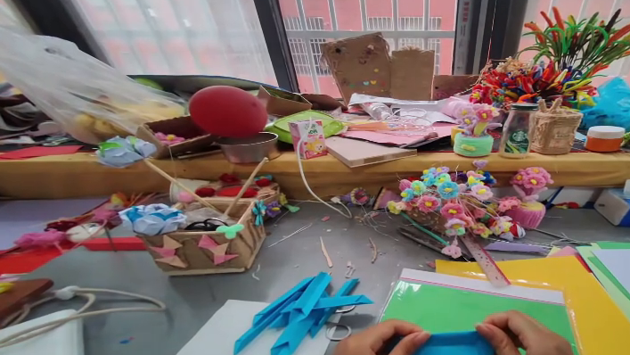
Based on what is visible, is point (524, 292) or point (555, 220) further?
point (555, 220)

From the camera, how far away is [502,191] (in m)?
0.496

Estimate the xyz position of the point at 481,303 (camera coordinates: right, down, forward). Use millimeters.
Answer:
(186, 197, 278)

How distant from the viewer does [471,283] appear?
1.039ft

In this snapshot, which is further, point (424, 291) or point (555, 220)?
point (555, 220)

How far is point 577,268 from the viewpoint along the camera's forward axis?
0.286m

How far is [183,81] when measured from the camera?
0.976 m

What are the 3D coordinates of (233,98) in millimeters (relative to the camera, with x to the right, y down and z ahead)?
(-120, -170, 546)

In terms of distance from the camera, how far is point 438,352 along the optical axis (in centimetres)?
21.3

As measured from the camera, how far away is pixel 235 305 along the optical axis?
384 mm

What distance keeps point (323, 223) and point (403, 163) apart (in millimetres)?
207

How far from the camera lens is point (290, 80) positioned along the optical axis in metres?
1.119

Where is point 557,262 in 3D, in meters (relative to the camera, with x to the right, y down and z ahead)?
(0.334, 0.162, 0.308)

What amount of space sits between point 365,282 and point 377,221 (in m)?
0.172

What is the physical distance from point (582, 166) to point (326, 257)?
0.487 metres

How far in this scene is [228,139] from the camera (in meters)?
0.616

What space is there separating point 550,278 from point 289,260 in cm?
37.3

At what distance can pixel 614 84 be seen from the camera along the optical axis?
1.497ft

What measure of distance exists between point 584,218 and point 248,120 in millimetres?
696

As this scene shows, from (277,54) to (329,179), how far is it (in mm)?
754
